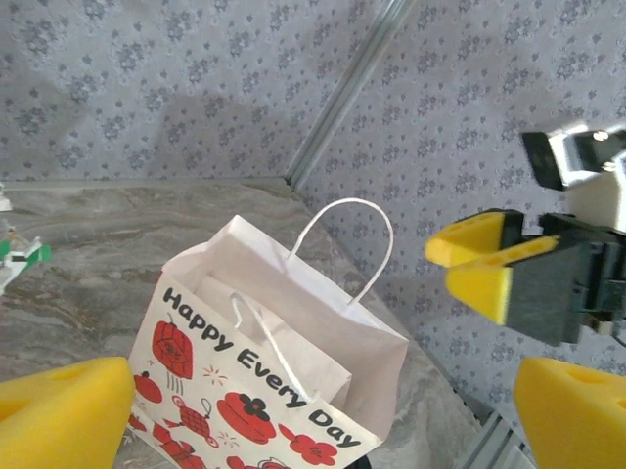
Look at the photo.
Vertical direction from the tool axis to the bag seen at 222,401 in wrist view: Down.
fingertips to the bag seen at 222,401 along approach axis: 16.1 centimetres.
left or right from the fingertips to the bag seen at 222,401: Left.
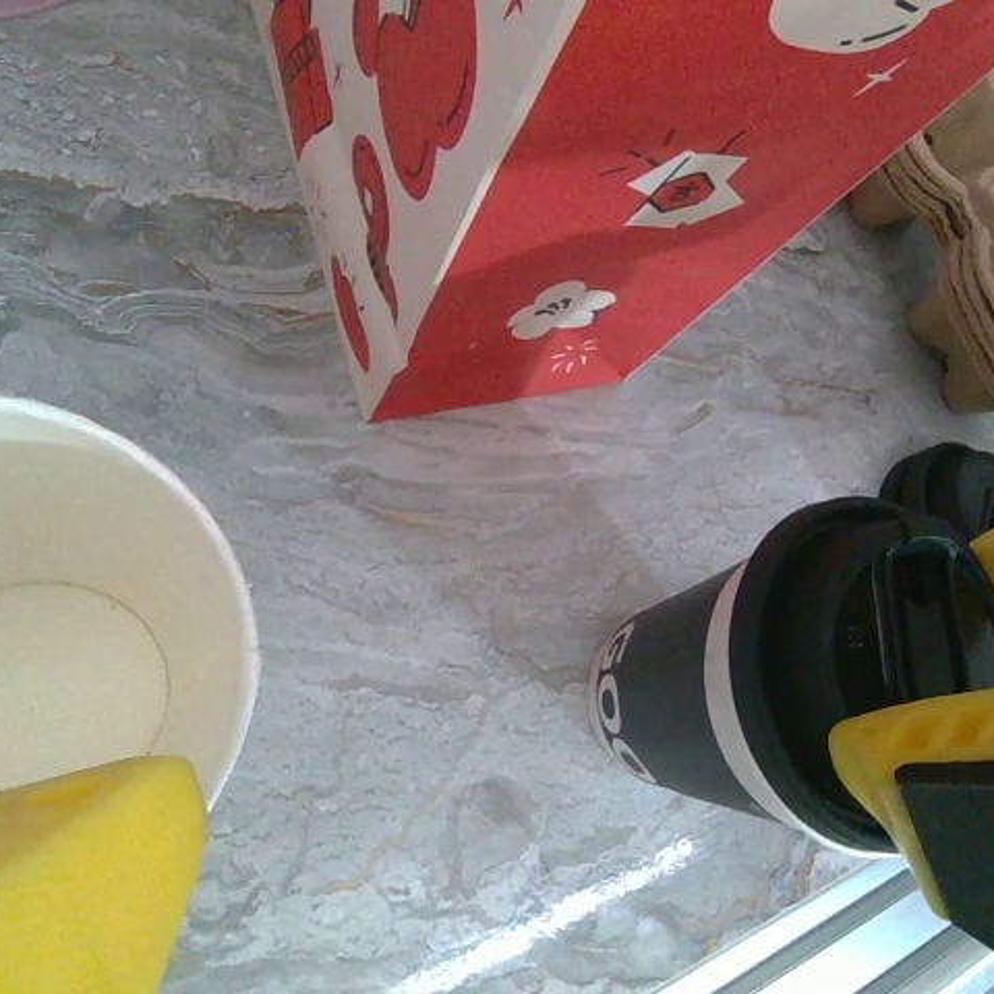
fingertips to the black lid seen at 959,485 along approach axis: 26.2 centimetres.
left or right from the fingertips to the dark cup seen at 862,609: Right.
